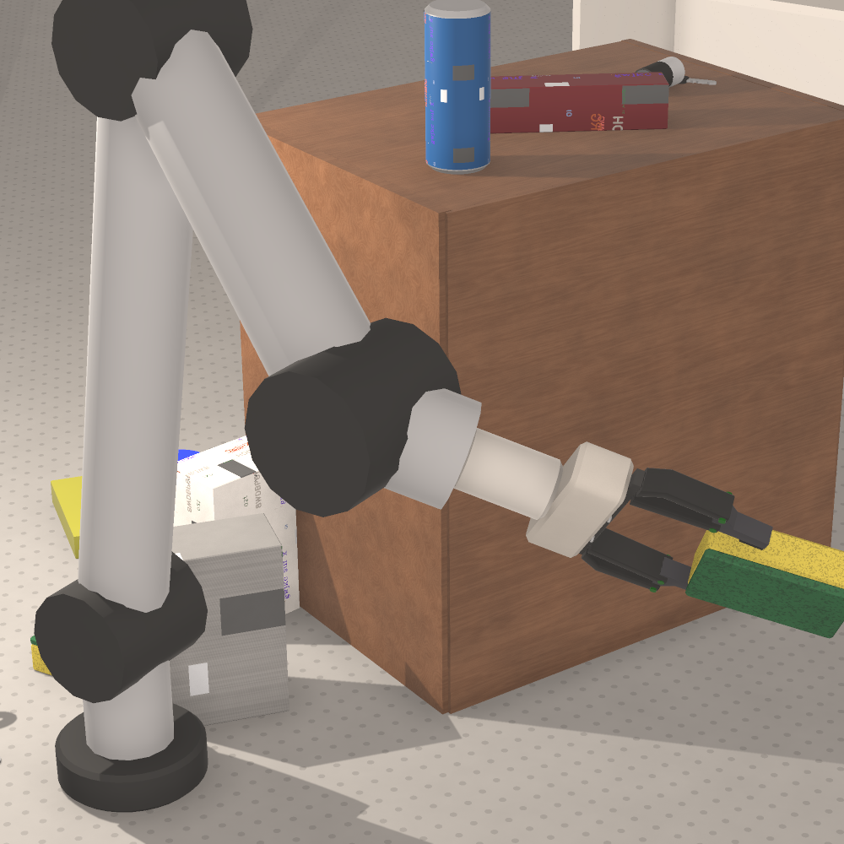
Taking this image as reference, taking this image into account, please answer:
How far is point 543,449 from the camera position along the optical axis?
1.80 m

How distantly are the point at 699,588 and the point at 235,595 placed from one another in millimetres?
541

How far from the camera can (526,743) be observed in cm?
180.6

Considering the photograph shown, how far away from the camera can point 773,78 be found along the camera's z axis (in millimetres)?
3354

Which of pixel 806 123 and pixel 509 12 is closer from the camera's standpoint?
pixel 806 123

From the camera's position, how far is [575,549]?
1.37 m

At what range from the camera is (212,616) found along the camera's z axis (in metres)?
1.79

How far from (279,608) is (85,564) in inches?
8.29

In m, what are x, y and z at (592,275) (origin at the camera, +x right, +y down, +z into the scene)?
(0.141, -0.120, 1.771)

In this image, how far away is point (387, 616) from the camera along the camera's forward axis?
1.89 m

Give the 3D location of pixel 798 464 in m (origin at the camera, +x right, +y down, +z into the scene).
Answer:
(0.350, 0.040, 2.002)

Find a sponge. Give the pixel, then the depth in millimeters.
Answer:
[772,580], 1329 millimeters

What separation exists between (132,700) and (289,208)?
510 mm

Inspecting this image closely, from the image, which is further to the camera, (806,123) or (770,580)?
(806,123)

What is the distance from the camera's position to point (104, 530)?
1.63 m

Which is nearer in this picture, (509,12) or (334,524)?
(334,524)

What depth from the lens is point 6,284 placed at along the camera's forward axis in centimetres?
280.9

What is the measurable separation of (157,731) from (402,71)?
2190 millimetres
